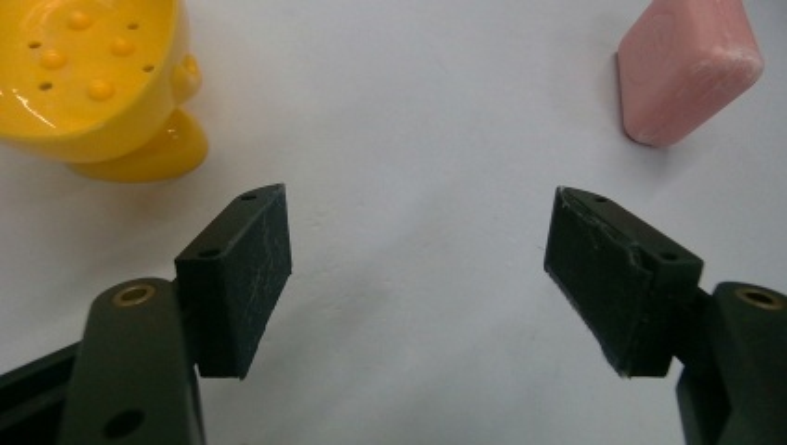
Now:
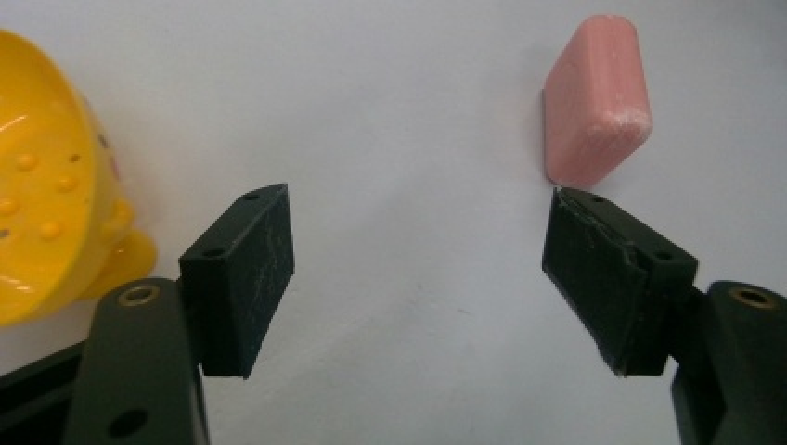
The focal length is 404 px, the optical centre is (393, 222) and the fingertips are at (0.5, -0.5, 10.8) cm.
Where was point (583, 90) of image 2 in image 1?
[682, 32]
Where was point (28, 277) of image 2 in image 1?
[64, 125]
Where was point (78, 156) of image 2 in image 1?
[137, 25]
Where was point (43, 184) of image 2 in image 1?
[97, 45]
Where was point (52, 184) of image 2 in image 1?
[107, 46]
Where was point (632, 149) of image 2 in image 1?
[736, 93]
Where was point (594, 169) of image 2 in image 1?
[686, 119]
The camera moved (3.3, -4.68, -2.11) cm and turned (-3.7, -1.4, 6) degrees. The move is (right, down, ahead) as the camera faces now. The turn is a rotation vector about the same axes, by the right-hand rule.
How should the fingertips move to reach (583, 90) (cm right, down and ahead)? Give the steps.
Same point in image 1: (682, 32)
Lens distortion: small
Without the rotation = (682, 32) rotated by (3.7, 1.4, -6) degrees = (684, -36)
Shift in y = -36 - 90 = -126 px
Pixels from centre = -36 - 222 = -258 px
Depth = (focal length * move down - pixels from centre * move ahead) / shift = (404 * (-4.68) - (-258) * (-2.11)) / (-126) = (-1890.72 - 544.38) / (-126) = -2435.1 / (-126) = 19.3 cm
Right of the camera = (x - centre x) * depth / focal length = (583 - 393) * 19.3 / 404 = 9.1 cm
Down from the camera = (y - centre y) * depth / focal length = (90 - 222) * 19.3 / 404 = -6.3 cm
From the fingertips = (right, down, depth) - fingertips = (9.1, -6.3, 19.3) - (0.5, -0.5, 10.8) = (8.6, -5.8, 8.5) cm
If I closed now, would that point be between the fingertips? no
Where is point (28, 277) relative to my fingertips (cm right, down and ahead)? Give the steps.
Same point in image 1: (64, 125)
Lens distortion: small
Without the rotation = (64, 125) rotated by (3.7, 1.4, -6) degrees = (66, 134)
Shift in y = 134 - 277 = -143 px
Pixels from centre = 134 - 222 = -88 px
Depth = (focal length * move down - pixels from centre * move ahead) / shift = (404 * (-4.68) - (-88) * (-2.11)) / (-143) = (-1890.72 - 185.68) / (-143) = -2076.4 / (-143) = 14.5 cm
Right of the camera = (x - centre x) * depth / focal length = (28 - 393) * 14.5 / 404 = -13.1 cm
Down from the camera = (y - centre y) * depth / focal length = (277 - 222) * 14.5 / 404 = 2.0 cm
From the fingertips = (right, down, depth) - fingertips = (-13.1, 2.0, 14.5) - (0.5, -0.5, 10.8) = (-13.6, 2.5, 3.7) cm
If I closed now, would that point be between the fingertips? no
